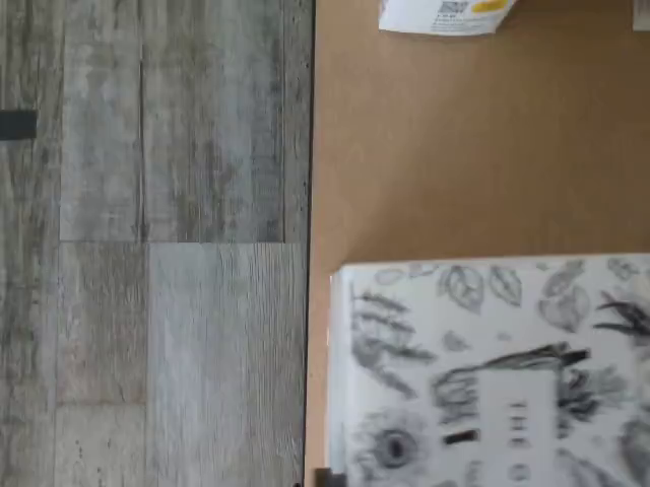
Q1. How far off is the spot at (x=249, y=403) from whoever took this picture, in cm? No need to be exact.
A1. Depth: 37 cm.

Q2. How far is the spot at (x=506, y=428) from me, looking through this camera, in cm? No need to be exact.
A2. 12 cm.

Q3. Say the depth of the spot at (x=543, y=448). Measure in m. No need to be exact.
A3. 0.11 m.

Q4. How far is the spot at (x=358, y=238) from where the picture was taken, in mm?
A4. Somewhere near 302 mm.

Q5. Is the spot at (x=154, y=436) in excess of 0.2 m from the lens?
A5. Yes

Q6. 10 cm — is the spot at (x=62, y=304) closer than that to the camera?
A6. No

